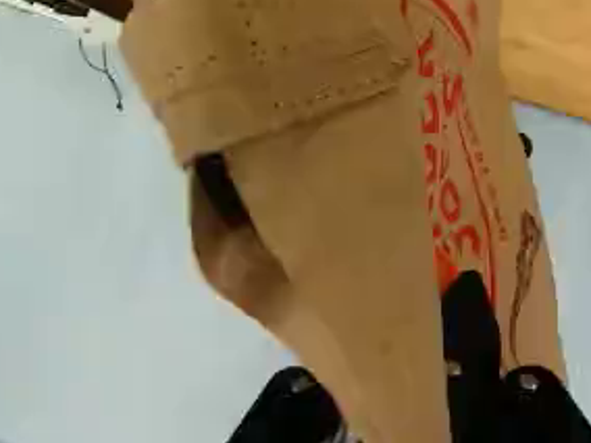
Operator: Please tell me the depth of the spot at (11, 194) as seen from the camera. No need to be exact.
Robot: 153 centimeters
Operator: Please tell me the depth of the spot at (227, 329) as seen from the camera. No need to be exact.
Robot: 132 centimeters
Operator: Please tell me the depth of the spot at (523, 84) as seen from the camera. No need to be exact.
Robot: 41 centimeters
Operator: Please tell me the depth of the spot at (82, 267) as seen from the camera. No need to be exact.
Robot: 146 centimeters
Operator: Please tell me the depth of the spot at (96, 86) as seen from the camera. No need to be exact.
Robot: 142 centimeters
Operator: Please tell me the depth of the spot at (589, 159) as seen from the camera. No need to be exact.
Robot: 98 centimeters
